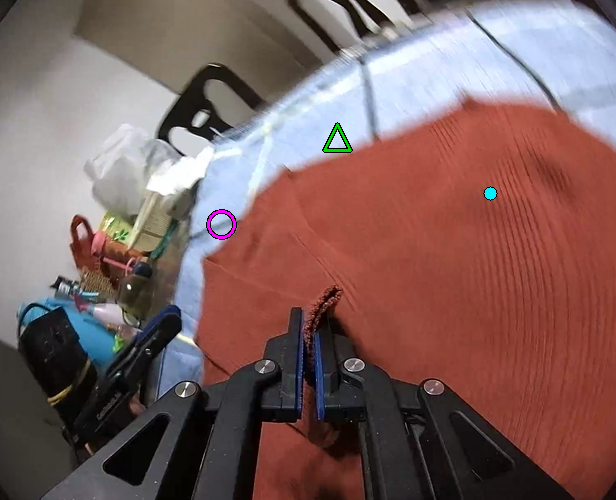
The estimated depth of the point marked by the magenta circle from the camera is thirty-two centimetres.
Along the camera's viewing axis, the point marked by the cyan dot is eleven centimetres out.
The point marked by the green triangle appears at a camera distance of twenty-three centimetres.
